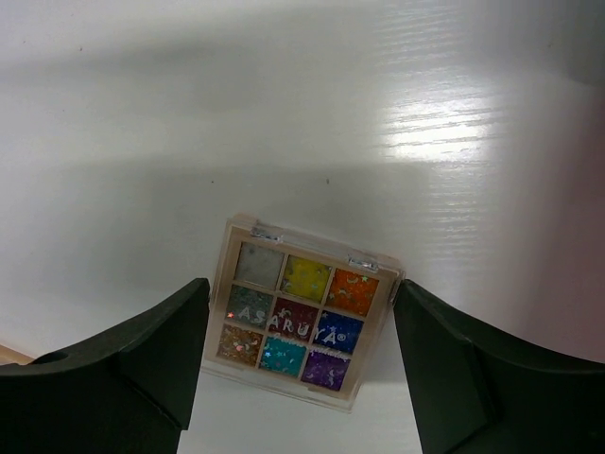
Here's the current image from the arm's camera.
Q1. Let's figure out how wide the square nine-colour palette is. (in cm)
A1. 6.5

